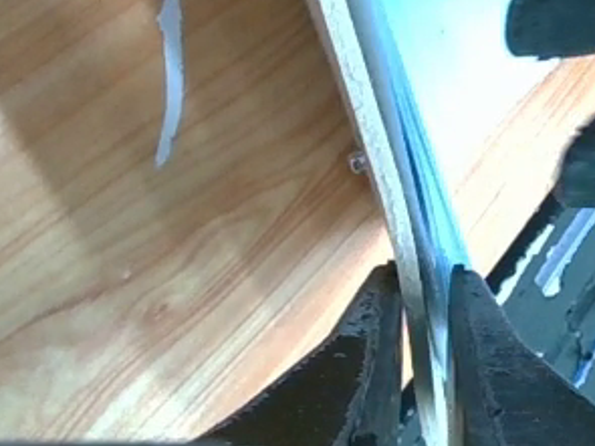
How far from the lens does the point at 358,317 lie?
0.117 m

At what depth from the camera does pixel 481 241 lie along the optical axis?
0.801 ft

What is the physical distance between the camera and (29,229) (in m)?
0.149

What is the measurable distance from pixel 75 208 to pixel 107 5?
3.4cm

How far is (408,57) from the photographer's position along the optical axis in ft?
0.668

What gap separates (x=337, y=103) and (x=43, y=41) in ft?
0.227

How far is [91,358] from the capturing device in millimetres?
162

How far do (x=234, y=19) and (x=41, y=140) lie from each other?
44mm

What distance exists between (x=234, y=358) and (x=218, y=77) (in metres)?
0.058

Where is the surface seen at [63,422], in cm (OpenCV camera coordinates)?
(-4.0, 3.4, 16.1)

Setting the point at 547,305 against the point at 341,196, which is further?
the point at 547,305

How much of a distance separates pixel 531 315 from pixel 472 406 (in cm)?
19.4

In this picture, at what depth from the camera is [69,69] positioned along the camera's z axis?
14.8 centimetres

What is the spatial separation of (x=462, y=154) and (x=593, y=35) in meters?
0.067

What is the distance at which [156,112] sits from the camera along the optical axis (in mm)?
161

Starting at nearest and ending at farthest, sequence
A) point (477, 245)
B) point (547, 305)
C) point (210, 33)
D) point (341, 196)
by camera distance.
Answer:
point (210, 33) → point (341, 196) → point (477, 245) → point (547, 305)

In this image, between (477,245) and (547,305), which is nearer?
(477,245)

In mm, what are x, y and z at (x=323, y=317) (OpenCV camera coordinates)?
(7, 22, 203)

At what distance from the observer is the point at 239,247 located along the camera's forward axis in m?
0.181

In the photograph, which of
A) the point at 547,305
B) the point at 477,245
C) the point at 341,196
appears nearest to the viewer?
the point at 341,196

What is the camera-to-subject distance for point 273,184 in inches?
7.24

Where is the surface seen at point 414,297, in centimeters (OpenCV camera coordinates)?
(1.8, 1.2, 13.5)
